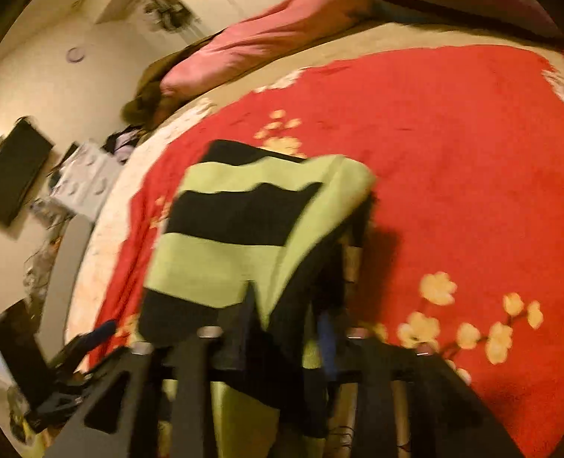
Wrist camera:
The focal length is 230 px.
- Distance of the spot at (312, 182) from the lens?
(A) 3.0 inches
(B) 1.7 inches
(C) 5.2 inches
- (C) 5.2 inches
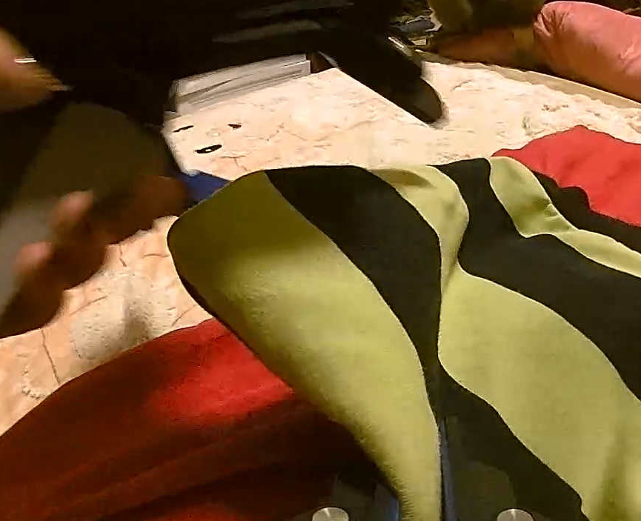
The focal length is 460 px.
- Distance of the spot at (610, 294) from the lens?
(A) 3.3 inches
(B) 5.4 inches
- (B) 5.4 inches
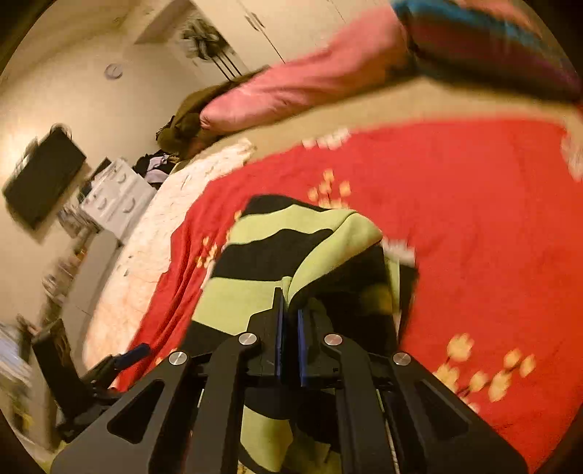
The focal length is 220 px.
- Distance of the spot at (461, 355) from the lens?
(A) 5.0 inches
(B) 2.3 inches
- (A) 5.0 inches
